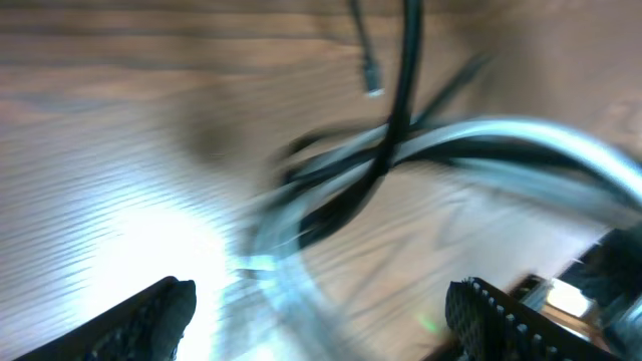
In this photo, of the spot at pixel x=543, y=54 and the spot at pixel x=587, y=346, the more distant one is the spot at pixel x=543, y=54.
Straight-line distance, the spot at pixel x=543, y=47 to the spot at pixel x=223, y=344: 450 millimeters.
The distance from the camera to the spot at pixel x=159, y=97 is 178 millimeters.
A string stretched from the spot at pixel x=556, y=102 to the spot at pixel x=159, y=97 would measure 472 millimeters.
